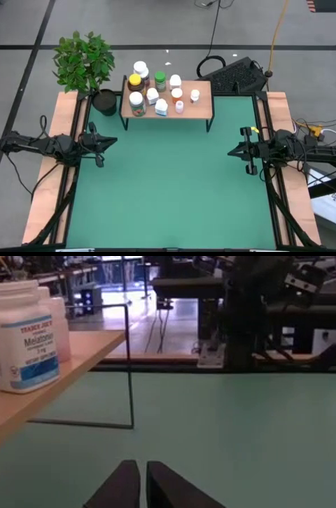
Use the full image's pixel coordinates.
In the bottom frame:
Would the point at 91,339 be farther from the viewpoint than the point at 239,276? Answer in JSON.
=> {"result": false}
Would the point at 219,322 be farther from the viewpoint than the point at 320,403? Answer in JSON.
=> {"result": true}
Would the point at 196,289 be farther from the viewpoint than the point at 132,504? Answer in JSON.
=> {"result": true}
